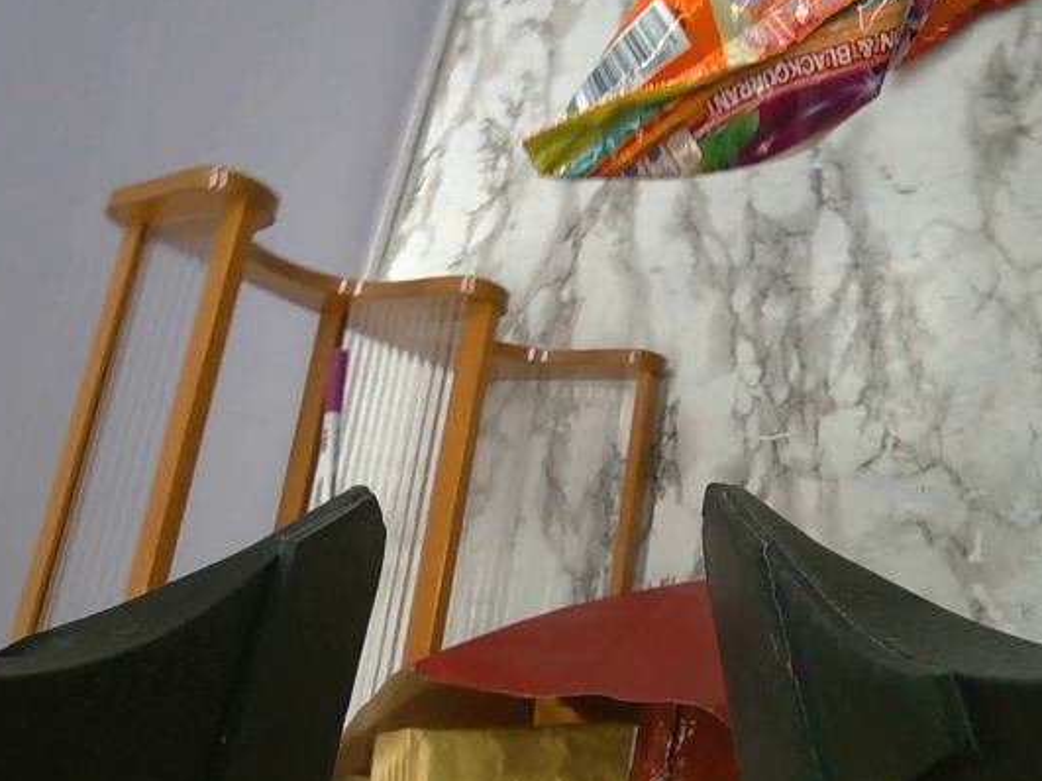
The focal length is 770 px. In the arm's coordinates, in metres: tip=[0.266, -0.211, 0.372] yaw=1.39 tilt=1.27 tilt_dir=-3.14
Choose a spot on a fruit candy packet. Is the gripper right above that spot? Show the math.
Fruit candy packet: pixel (756, 40)
Going straight down, the gripper lands at: (890, 620)
Gap right in the picture ≈ 0.040 m (measured parallel to the ground, though from here the point appears left of the landing spot)
Gap up in the picture ≈ 0.132 m
Picture right, in the arm's axes = (cos(yaw), sin(yaw)) = (cos(1.39), sin(1.39)) = (0.180, 0.984)
Picture up, in the arm's axes = (-sin(yaw), cos(yaw)) = (-0.984, 0.180)
Move = gap right × picture right + gap up × picture up = 0.040 × (0.180, 0.984) + 0.132 × (-0.984, 0.180) = (-0.123, 0.063) m
New position = tip + move = (0.266, -0.211) + (-0.123, 0.063) = (0.143, -0.148) m
Distance to move = √((-0.123)² + 0.063²) = 0.138 m
Lined up (within 0.02 m)? 0.138 ≥ 0.02, so no
